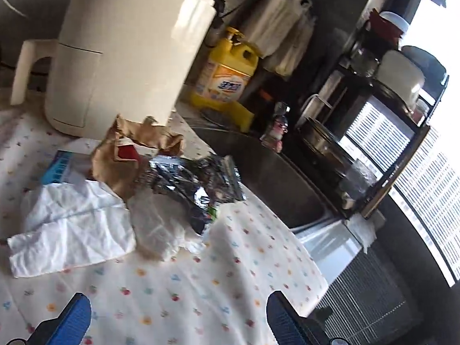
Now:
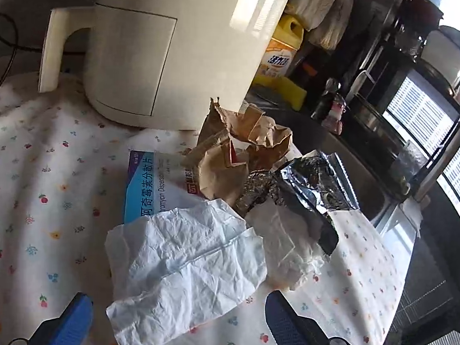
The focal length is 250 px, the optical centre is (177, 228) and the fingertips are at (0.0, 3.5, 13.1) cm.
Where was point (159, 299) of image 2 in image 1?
[40, 237]
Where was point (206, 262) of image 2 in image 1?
[79, 220]
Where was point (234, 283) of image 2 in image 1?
[101, 240]
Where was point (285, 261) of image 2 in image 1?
[154, 234]
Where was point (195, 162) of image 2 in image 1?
[92, 156]
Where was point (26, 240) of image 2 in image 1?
out of view
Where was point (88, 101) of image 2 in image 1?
[44, 114]
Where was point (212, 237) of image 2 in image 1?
[86, 204]
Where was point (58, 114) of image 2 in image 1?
[19, 122]
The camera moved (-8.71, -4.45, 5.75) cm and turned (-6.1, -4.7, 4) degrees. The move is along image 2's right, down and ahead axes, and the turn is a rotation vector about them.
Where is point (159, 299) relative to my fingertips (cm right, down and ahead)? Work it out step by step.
Match in image 1: (40, 237)
Lens distortion: too large to triangulate
Depth ~ 13.5 cm
Right of the camera ~ -1.0 cm
Down from the camera ~ 4.0 cm
Offset = (right, down, depth) - fingertips = (-1.0, 4.0, 13.5) - (0.0, 3.5, 13.1) = (-1.0, 0.5, 0.4) cm
Between the fingers? yes
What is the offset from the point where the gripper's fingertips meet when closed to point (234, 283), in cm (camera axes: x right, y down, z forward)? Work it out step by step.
Match in image 1: (101, 240)
Lens distortion: small
Without the rotation = (101, 240) rotated by (6.1, 4.7, -4) degrees = (123, 218)
Disparity in x = 123 - 234 = -111 px
Pixels from centre = 123 - 177 = -54 px
Depth = (focal length * move right - pixels from centre * move ahead) / disparity = (250 * (-8.71) - (-54) * 5.75) / (-111) = (-2177.5 - (-310.5)) / (-111) = -1867 / (-111) = 16.8 cm
Right of the camera ~ 4.0 cm
Down from the camera ~ 3.8 cm
Offset = (right, down, depth) - fingertips = (4.0, 3.8, 16.8) - (0.0, 3.5, 13.1) = (4.0, 0.3, 3.7) cm
Between the fingers? no
